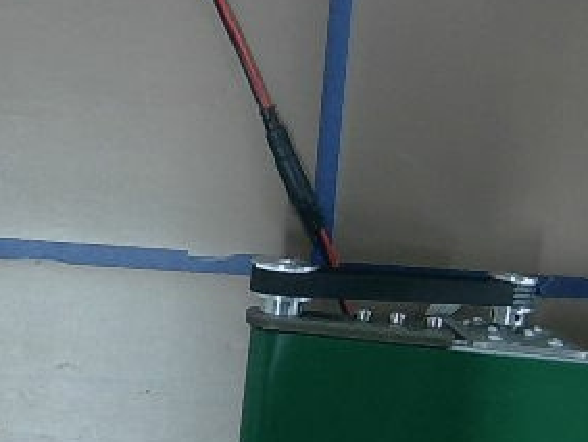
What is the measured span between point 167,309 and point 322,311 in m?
0.085

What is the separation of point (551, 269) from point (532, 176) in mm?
45

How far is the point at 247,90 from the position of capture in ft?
1.467

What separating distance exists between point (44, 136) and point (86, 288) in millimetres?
73

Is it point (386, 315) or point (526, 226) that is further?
point (526, 226)

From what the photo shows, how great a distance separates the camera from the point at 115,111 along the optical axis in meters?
0.444

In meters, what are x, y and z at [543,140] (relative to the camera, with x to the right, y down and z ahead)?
(0.112, -0.036, 0.457)

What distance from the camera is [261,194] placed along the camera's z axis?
45.2cm

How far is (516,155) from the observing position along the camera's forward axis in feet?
1.500

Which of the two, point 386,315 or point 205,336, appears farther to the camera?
point 205,336

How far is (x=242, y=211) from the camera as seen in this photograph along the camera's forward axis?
17.78 inches

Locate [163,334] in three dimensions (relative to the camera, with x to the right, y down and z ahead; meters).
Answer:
(-0.062, 0.054, 0.455)

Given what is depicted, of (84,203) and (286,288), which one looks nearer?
(286,288)

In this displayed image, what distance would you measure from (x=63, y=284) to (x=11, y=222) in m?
0.038

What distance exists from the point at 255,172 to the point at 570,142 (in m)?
0.143

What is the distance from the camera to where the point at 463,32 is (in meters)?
0.451

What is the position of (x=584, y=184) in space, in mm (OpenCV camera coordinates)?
(132, -16, 460)

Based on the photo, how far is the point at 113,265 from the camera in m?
0.451

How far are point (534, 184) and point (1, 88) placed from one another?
24.8 centimetres

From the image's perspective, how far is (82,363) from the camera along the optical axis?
454 mm

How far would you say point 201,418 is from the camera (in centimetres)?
46.0
